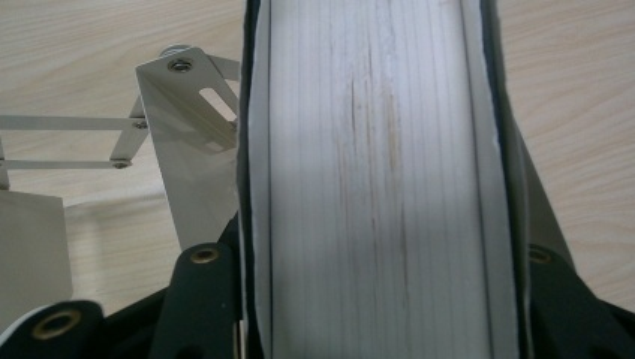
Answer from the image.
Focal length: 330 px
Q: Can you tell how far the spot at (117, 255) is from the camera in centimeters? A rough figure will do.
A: 25 cm
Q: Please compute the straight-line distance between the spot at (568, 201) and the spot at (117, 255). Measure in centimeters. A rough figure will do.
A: 36 cm
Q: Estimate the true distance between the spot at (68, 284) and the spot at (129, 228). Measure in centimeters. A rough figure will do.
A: 5 cm
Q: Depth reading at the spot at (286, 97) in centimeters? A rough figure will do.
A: 7 cm
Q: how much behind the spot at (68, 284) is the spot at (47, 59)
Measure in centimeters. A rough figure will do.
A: 5 cm
